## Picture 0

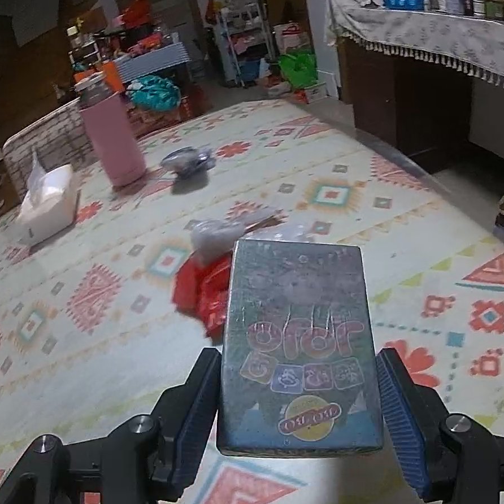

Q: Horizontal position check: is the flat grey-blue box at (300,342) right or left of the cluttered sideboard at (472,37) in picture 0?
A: Left.
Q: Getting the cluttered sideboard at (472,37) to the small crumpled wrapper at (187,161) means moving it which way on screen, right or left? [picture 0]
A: Left.
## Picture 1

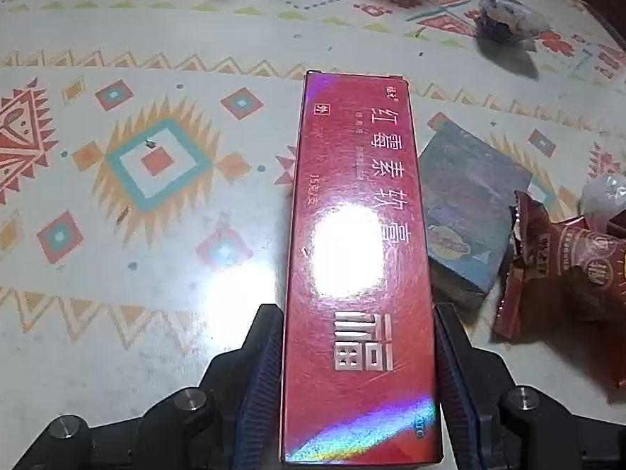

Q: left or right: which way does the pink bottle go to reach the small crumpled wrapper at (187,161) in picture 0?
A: Right.
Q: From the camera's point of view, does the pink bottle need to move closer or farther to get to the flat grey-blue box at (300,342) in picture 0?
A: Closer.
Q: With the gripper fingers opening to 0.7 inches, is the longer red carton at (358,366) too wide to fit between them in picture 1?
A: Yes.
